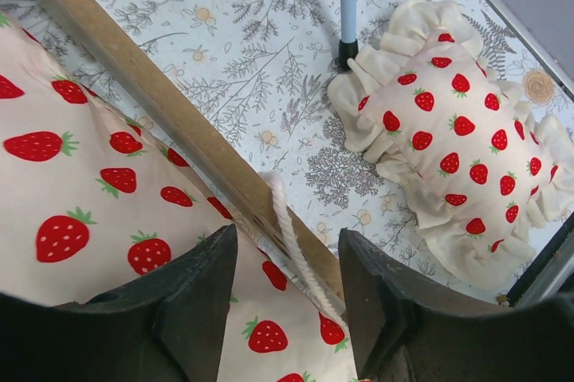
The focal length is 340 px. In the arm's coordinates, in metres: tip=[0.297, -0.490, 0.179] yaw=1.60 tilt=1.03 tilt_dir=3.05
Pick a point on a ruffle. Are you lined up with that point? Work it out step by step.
Ruffle: pixel (393, 166)
Where the gripper would land, going straight down: (285, 238)
Offset right in the image ≈ 0.122 m
Offset up in the image ≈ 0.068 m
Image right, in the arm's axes = (cos(yaw), sin(yaw)) = (cos(1.60), sin(1.60)) = (-0.029, 1.000)
Image up, in the arm's axes = (-sin(yaw), cos(yaw)) = (-1.000, -0.029)
Move = offset right × image right + offset up × image up = 0.122 × (-0.029, 1.000) + 0.068 × (-1.000, -0.029) = (-0.072, 0.120) m
New position = tip + move = (0.297, -0.490) + (-0.072, 0.120) = (0.225, -0.370) m
Length of the move = √((-0.072)² + 0.120²) = 0.140 m
Lined up (within 0.02 m)? 0.140 ≥ 0.02, so no
